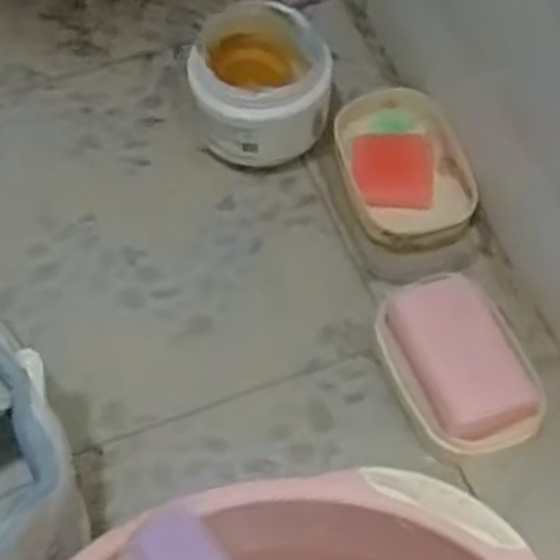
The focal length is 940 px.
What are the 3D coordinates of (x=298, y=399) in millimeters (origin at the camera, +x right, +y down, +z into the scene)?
(12, 79, 618)

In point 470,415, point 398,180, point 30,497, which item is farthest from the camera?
point 398,180

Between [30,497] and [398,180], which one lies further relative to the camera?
[398,180]

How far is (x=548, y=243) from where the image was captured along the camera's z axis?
1.977 ft

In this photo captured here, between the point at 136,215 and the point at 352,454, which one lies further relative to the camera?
the point at 136,215

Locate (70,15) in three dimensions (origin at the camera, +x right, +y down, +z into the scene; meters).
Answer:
(-0.172, -0.217, 0.766)

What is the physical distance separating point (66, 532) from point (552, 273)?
0.338m

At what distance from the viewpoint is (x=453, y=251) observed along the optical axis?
68.6 centimetres

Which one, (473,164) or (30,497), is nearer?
(30,497)

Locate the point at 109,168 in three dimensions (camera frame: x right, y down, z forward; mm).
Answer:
(-129, -84, 704)

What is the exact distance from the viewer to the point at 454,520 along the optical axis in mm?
442

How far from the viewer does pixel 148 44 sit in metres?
0.766

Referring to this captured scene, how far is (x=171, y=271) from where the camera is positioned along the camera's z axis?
25.95 inches

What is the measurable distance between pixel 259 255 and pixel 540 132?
0.685 ft

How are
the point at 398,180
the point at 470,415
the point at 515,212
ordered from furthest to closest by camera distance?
1. the point at 398,180
2. the point at 515,212
3. the point at 470,415

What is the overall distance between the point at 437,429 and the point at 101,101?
1.198ft

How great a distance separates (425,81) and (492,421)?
0.261m

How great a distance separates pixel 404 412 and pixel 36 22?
1.412 ft

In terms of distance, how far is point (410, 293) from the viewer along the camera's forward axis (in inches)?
23.83

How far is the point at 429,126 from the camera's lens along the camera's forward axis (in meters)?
0.699

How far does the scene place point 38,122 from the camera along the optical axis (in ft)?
2.367

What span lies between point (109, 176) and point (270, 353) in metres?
0.188

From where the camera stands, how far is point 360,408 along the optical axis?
2.020 ft
